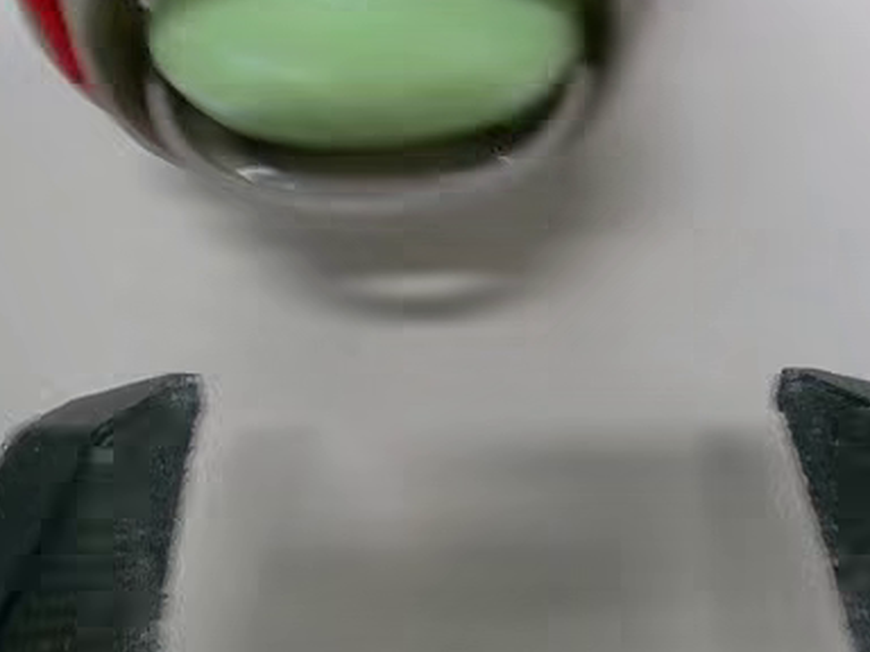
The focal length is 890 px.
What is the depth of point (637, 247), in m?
0.125
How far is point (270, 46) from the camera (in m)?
0.087
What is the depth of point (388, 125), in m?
0.091
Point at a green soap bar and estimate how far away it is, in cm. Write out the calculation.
Position in the image: (316, 48)
Opposite edges: (153, 53), (581, 42)
Apparent span = sqrt((581 - 153)^2 + (53 - 42)^2) = 428 px
Actual span ≈ 4.4 cm
Distance = focal length * actual span / apparent span = 890 * 4.4 / 428 = 9.1 cm
